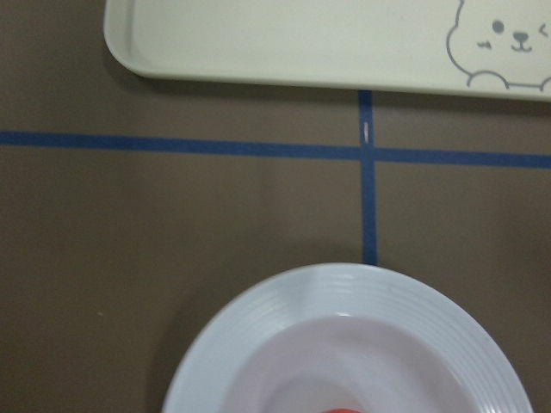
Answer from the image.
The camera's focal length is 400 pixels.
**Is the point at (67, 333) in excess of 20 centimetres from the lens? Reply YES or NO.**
YES.

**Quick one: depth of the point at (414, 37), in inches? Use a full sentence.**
The distance from the camera to the point at (414, 37) is 12.0 inches.

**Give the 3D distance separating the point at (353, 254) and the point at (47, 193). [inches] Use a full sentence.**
The real-world distance between the point at (353, 254) and the point at (47, 193) is approximately 8.5 inches.

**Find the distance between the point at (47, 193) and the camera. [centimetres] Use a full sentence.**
From the lens, the point at (47, 193) is about 27.8 centimetres away.

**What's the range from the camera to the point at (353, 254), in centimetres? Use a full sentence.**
From the lens, the point at (353, 254) is about 27.6 centimetres away.

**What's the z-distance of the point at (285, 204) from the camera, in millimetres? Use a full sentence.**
In this image, the depth of the point at (285, 204) is roughly 281 millimetres.

